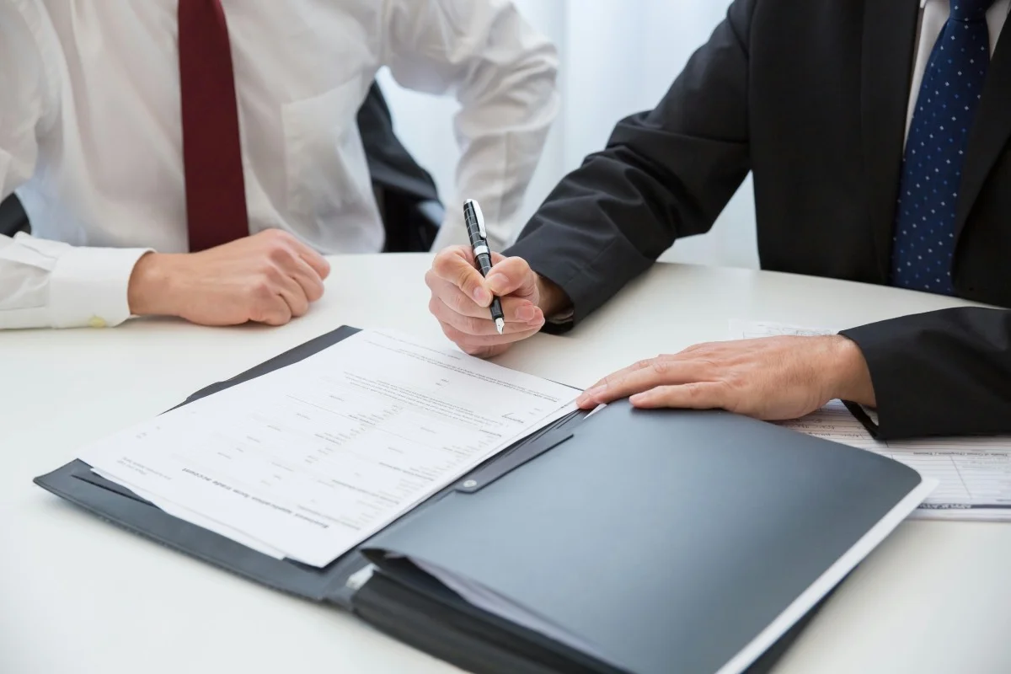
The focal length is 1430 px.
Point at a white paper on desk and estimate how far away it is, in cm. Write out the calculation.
Pixel: (329, 440)
Opposite edges: (107, 476), (576, 391)
Size in pixels = √((576 − 107)² + (476 − 391)²) = 477 px
Actual size ≈ 28.8 cm
Distance from the camera = focal length × actual size ÷ size in pixels = 1430 × 28.8 ÷ 477 = 86.3 cm
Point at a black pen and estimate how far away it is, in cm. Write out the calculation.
Pixel: (482, 253)
Opposite edges: (468, 199), (501, 333)
Size in pixels = √((501 − 468)² + (333 − 199)²) = 138 px
Actual size ≈ 9.6 cm
Distance from the camera = focal length × actual size ÷ size in pixels = 1430 × 9.6 ÷ 138 = 99.5 cm
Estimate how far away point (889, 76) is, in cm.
108.3
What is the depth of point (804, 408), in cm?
88.4
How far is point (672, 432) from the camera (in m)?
0.832
